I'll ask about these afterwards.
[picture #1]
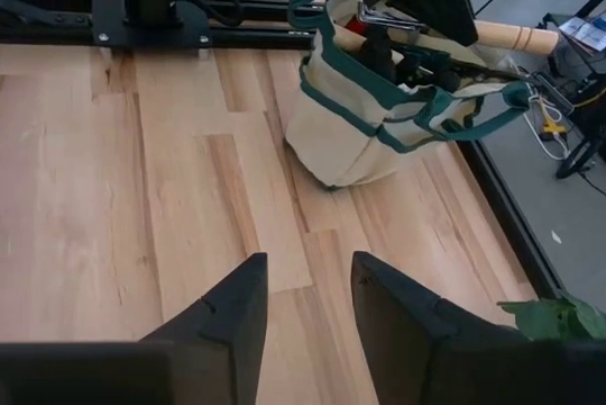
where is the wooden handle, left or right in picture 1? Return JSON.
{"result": "right"}
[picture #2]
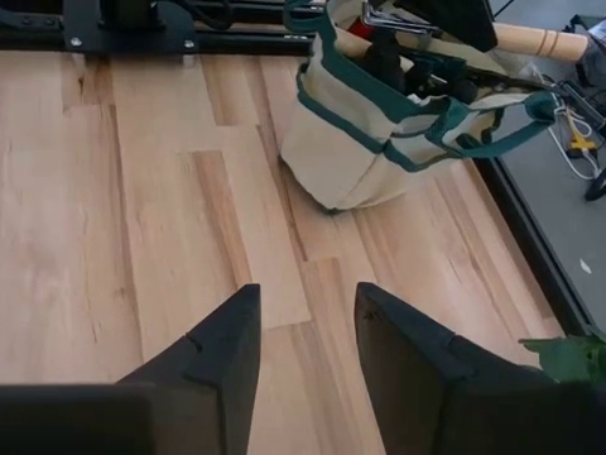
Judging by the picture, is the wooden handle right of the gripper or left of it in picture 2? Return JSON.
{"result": "right"}
